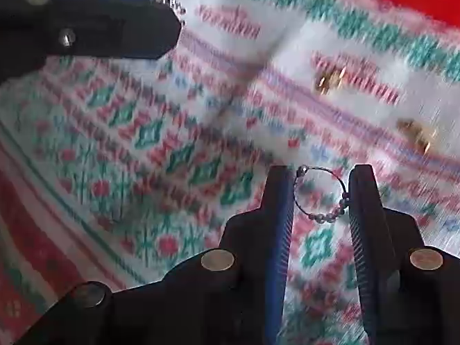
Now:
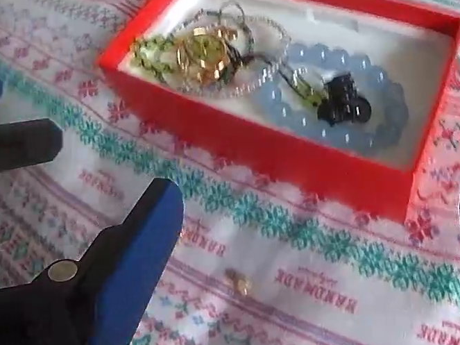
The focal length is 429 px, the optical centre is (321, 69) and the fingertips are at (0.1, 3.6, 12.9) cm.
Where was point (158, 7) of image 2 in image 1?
out of view
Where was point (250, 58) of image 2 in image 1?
out of view
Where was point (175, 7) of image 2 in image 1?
out of view
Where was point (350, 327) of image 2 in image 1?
out of view
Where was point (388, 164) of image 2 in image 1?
out of view
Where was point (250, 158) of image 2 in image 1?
[420, 3]
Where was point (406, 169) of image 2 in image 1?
out of view
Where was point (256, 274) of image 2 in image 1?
[442, 123]
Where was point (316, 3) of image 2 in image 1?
out of view
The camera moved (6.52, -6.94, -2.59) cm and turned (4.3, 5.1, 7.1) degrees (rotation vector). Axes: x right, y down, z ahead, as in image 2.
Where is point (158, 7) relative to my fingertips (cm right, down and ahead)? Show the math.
Match in image 1: out of view, so can't triangulate
Depth ≈ 24.6 cm
Right of the camera ≈ -9.9 cm
Down from the camera ≈ -3.8 cm
From the fingertips = (right, down, depth) - fingertips = (-9.9, -3.8, 24.6) - (0.1, 3.6, 12.9) = (-10.0, -7.4, 11.7) cm
Between the fingers? no
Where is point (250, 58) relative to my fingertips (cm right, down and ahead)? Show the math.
Match in image 1: out of view, so can't triangulate
Depth ≈ 21.8 cm
Right of the camera = (x - centre x) × depth / focal length = (250 - 321) × 21.8 / 429 = -3.6 cm
Down from the camera = (y - centre y) × depth / focal length = (58 - 69) × 21.8 / 429 = -0.6 cm
From the fingertips = (right, down, depth) - fingertips = (-3.6, -0.6, 21.8) - (0.1, 3.6, 12.9) = (-3.7, -4.2, 8.9) cm
Between the fingers? no
